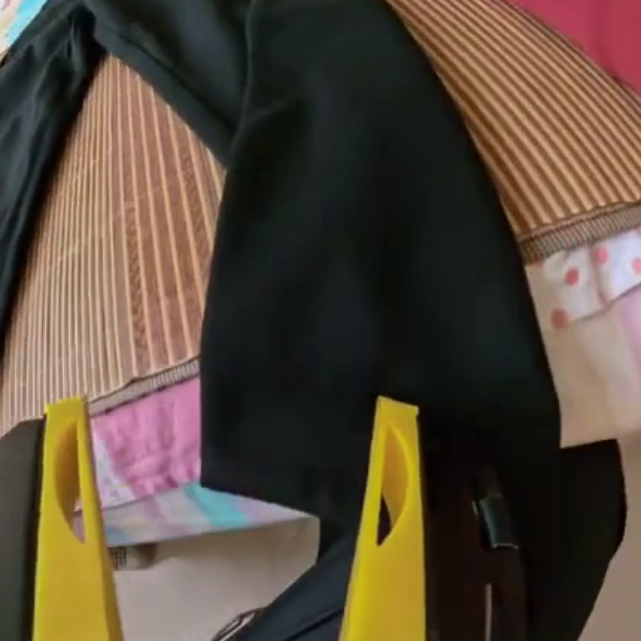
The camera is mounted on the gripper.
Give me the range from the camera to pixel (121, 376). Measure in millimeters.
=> Roughly 224 millimeters from the viewpoint.
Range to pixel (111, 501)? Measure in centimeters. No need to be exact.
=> 22 centimeters from the camera.
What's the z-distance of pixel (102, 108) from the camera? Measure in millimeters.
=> 349 millimeters or so.
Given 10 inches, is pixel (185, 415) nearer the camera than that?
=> Yes.
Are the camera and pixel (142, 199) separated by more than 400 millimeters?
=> No.
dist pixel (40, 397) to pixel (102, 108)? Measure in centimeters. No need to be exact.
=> The distance is about 28 centimeters.
